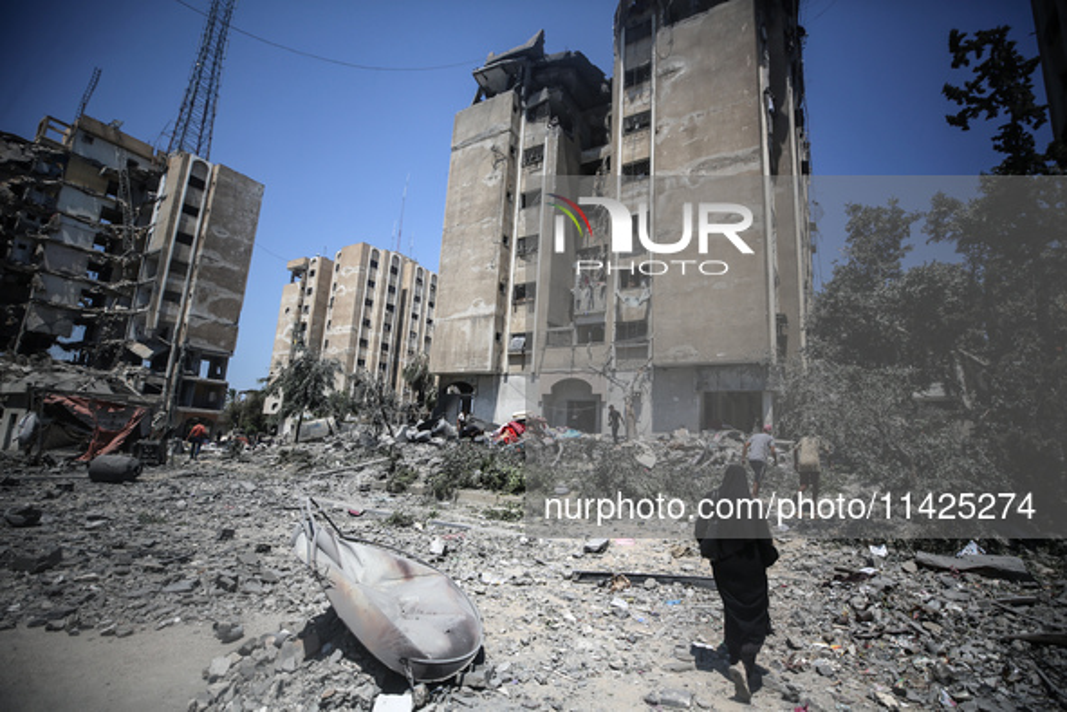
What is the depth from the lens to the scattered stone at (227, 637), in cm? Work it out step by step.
Edge pixels: (213, 633), (245, 633)
True span parallel to the image plane ~ 25.9 cm
Span in pixels = 245 - 213 = 32 px
Focal length ~ 440 px
Depth = focal length * true span / span in pixels = 440 * 25.9 / 32 = 356.1 cm
